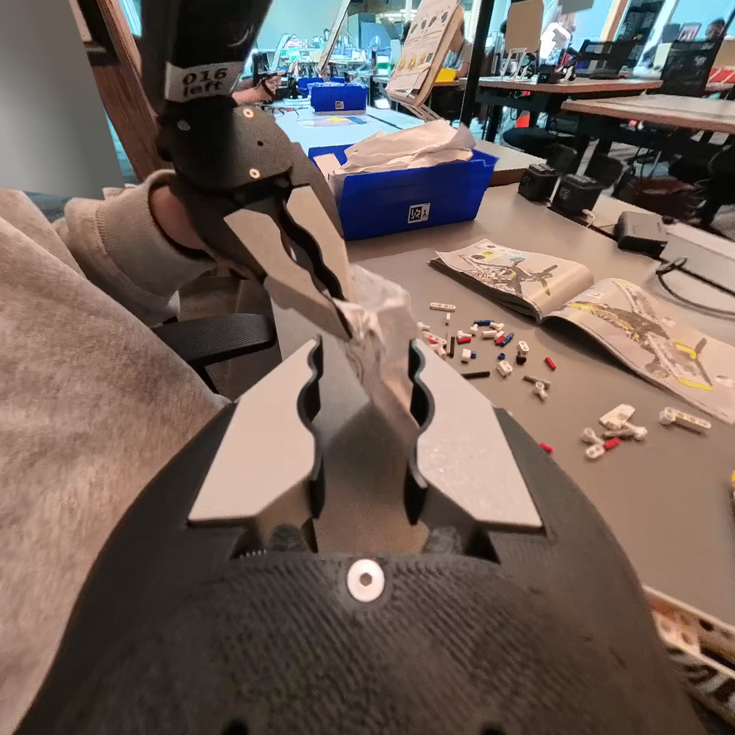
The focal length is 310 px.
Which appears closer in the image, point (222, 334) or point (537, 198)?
point (222, 334)

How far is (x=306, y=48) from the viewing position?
4.14 m

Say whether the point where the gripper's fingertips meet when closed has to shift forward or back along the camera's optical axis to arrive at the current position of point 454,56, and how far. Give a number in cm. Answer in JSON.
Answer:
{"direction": "forward", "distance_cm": 331.2}

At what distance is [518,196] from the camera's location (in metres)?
0.69

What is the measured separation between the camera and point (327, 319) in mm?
196

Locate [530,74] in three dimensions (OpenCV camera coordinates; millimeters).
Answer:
(1229, -2216, 2332)

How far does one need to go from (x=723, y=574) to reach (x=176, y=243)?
0.45 meters

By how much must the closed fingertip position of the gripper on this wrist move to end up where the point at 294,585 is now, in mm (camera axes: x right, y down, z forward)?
(-12, 49, -104)

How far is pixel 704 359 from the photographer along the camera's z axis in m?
0.32

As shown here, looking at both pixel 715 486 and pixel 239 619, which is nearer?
pixel 239 619

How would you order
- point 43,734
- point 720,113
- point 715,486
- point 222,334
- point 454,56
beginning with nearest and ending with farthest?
point 43,734
point 715,486
point 222,334
point 720,113
point 454,56

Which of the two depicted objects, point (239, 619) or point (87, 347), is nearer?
point (239, 619)

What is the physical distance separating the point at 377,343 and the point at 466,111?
5.569 ft

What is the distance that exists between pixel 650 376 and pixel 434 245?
0.35m

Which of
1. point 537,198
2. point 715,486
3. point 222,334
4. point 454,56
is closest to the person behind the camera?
point 715,486

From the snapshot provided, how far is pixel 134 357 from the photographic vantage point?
0.21 meters

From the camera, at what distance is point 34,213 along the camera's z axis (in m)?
0.22

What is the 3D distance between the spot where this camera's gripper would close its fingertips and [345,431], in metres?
0.14

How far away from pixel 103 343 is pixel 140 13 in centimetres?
16.6

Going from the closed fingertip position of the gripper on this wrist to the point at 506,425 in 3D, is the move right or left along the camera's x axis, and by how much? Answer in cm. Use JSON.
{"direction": "right", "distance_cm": 3.9}

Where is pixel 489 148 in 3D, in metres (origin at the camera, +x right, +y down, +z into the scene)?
(0.367, -0.658, 0.927)

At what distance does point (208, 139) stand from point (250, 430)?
18.5 centimetres

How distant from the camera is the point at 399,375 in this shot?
0.18 meters

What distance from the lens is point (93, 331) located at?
19.1 centimetres

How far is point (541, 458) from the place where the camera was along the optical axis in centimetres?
7.6

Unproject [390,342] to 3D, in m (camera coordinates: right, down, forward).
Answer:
(0.014, -0.014, 0.180)

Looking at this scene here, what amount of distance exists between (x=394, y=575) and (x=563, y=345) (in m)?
0.37
